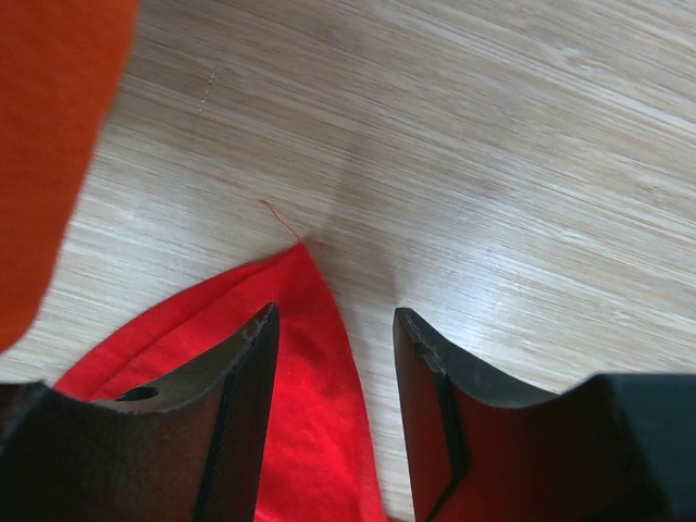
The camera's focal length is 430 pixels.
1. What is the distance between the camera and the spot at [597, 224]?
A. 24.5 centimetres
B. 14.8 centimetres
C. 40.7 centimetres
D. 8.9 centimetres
B
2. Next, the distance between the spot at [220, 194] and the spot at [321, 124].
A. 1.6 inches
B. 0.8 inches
A
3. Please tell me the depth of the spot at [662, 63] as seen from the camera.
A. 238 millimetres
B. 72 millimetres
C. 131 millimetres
C
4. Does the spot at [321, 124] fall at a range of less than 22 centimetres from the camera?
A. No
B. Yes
B
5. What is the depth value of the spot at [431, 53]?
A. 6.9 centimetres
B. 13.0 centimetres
B
